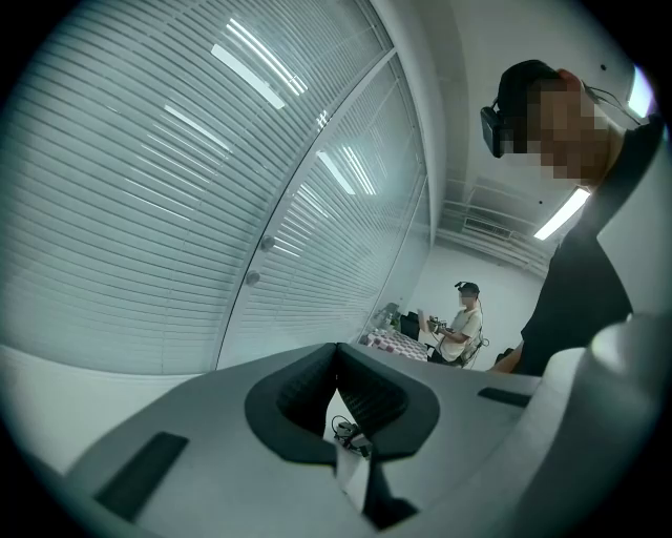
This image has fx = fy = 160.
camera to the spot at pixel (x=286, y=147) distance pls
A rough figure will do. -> 0.36 meters
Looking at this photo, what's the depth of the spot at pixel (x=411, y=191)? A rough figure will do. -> 1.26 meters
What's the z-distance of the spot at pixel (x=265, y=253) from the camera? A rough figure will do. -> 0.41 meters
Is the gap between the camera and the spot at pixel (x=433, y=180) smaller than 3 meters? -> yes
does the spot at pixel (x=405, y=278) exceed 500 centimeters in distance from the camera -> no
